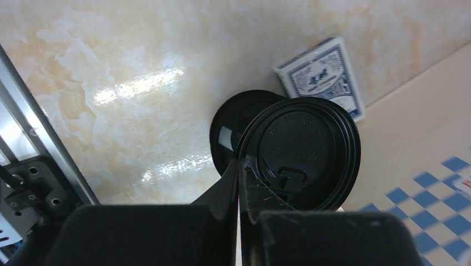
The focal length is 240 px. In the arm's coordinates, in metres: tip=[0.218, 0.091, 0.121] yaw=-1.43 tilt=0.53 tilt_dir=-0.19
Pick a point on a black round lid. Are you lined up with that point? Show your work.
Black round lid: pixel (300, 143)
Spot straight below the gripper: (225, 128)
Gap right in the picture ~ 0.046 m
Gap up in the picture ~ 0.004 m
Picture right, in the arm's axes = (cos(yaw), sin(yaw)) = (cos(-1.43), sin(-1.43)) = (0.140, -0.990)
Picture up, in the arm's axes = (-sin(yaw), cos(yaw)) = (0.990, 0.140)
Move = gap right * picture right + gap up * picture up = 0.046 * (0.140, -0.990) + 0.004 * (0.990, 0.140) = (0.010, -0.045) m
New position = tip + move = (0.218, 0.091) + (0.010, -0.045) = (0.228, 0.046) m
Distance to move = sqrt(0.010**2 + (-0.045)**2) = 0.046 m
Lined up (within 0.02 m)? 0.046 >= 0.02, so no
